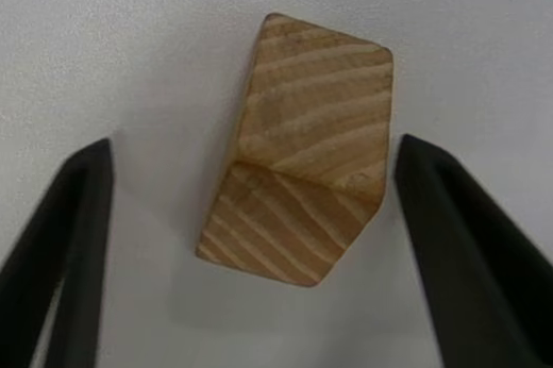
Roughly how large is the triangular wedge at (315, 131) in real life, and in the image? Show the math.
True span ≈ 4.7 cm
Edge pixels: (273, 279), (344, 34)
Apparent span = √((344 - 273)² + (279 - 34)²) = 255 px
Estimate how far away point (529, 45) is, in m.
0.124
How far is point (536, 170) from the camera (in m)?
0.129
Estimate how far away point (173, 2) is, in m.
0.123
